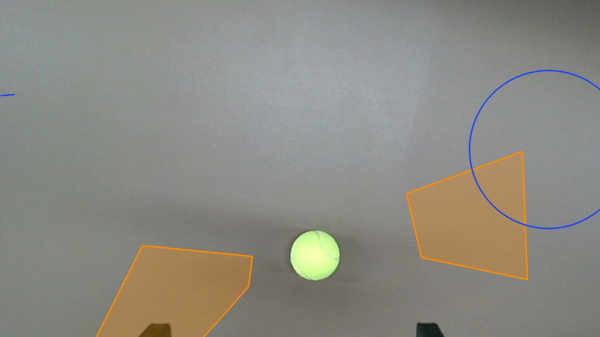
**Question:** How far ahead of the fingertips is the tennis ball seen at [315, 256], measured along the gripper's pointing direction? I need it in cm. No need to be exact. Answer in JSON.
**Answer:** {"value_cm": 37}

